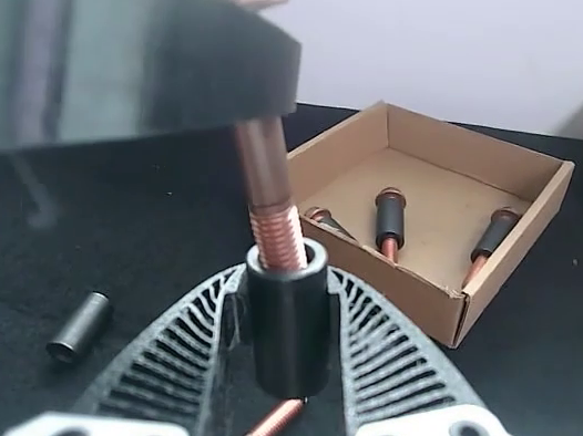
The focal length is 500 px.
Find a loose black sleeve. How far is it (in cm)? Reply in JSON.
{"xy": [79, 325], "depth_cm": 29.3}
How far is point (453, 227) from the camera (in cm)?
35.9
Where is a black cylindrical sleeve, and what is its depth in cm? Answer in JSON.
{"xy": [289, 344], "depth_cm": 12.0}
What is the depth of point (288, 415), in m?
0.250
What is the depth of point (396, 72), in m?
0.462
